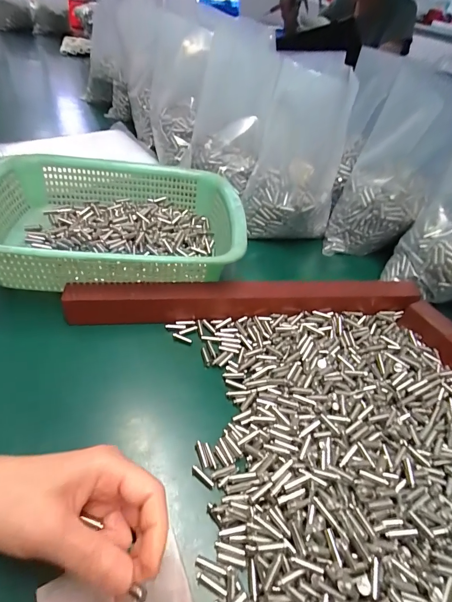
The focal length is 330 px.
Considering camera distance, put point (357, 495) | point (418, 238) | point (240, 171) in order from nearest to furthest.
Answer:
1. point (357, 495)
2. point (418, 238)
3. point (240, 171)

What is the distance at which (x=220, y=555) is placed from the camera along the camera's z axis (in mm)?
222

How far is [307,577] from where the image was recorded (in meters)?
0.208

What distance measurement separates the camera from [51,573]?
203 millimetres

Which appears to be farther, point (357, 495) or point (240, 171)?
point (240, 171)

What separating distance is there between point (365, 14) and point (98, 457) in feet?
5.057

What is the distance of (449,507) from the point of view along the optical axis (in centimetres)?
25.4

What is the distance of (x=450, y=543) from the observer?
0.751 feet

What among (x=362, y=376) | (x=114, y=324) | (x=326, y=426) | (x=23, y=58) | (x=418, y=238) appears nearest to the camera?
(x=326, y=426)

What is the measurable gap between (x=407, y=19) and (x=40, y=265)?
134.8 cm

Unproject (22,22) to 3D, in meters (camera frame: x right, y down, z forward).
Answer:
(-0.719, -0.986, 1.164)

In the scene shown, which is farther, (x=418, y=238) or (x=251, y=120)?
(x=251, y=120)

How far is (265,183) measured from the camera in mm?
450

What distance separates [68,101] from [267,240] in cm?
134.8

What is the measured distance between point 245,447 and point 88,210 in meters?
0.377

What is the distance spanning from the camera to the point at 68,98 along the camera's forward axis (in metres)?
1.344

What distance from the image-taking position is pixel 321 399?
29.4cm

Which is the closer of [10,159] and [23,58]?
[10,159]

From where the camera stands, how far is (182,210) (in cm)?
48.7

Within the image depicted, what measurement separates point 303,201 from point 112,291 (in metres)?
0.276

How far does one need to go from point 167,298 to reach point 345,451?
0.211 meters

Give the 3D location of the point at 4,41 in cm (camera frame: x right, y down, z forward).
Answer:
(-86.9, -101.5, 128.7)

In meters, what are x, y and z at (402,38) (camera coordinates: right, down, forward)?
(0.586, -0.872, 1.090)
